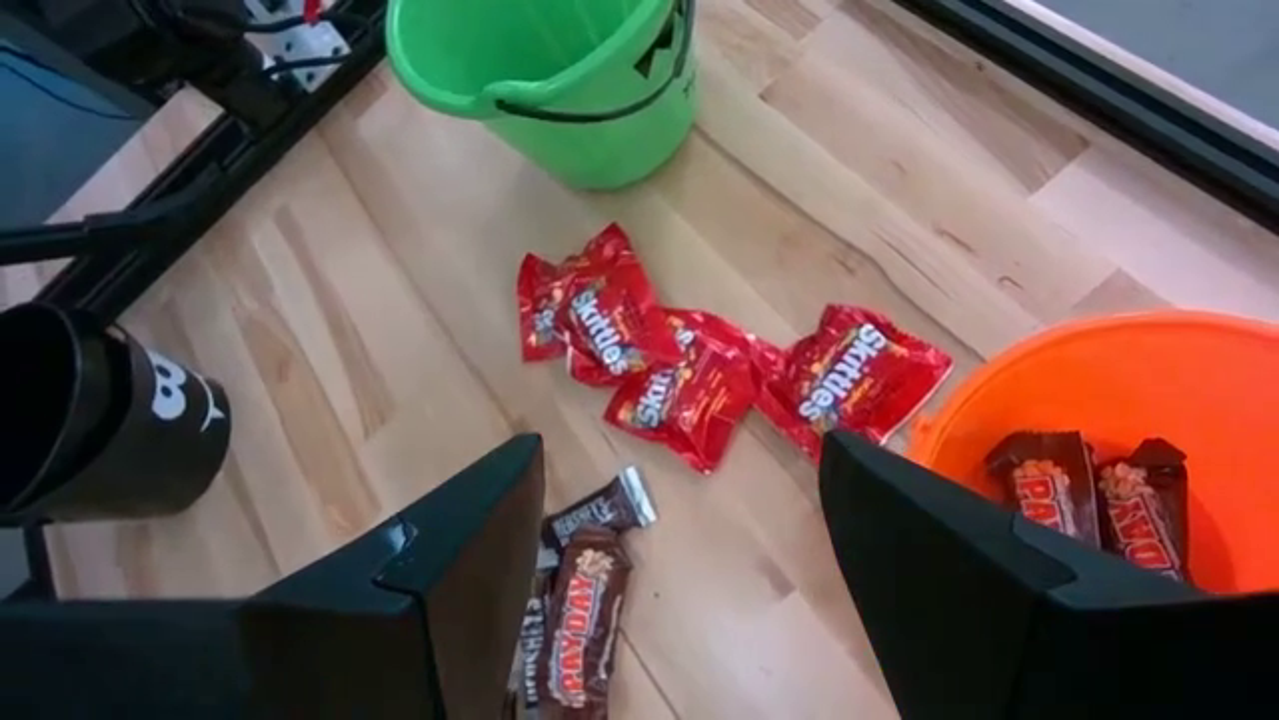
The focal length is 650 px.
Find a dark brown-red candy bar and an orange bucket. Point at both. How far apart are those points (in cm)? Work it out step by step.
Dark brown-red candy bar: at (1042, 461), depth ≈ 26.0 cm
Orange bucket: at (1126, 379), depth ≈ 22.5 cm
Gap in the image plane ≈ 3.5 cm
Depth gap = 26.0 − 22.5 = 3.5 cm
Distance = √(gap in the image plane² + depth gap²) = √(3.5² + 3.5²) = 4.9 cm
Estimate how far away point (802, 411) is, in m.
0.331
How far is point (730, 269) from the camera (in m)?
0.379
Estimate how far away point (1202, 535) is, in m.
0.261
